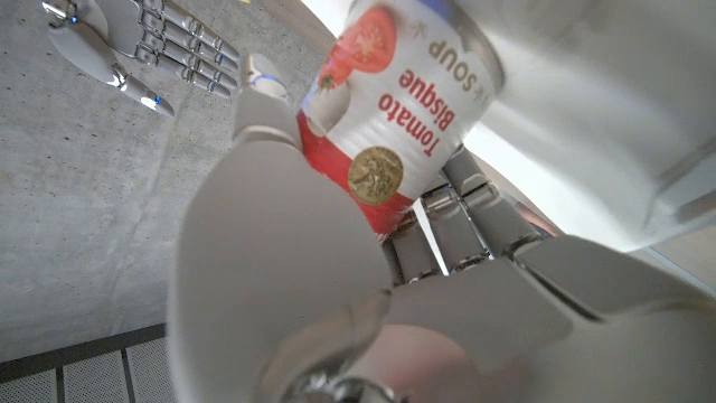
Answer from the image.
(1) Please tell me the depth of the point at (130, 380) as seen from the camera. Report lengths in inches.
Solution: Around 47.3 in.
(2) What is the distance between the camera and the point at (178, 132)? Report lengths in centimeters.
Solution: The point at (178, 132) sits about 87.7 cm away.
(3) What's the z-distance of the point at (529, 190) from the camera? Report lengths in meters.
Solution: Maybe 0.150 m.
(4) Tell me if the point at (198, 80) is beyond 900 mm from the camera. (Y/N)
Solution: N
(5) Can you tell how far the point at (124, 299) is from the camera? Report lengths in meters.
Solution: Roughly 1.180 m from the viewpoint.
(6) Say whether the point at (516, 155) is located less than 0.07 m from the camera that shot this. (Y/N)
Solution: N
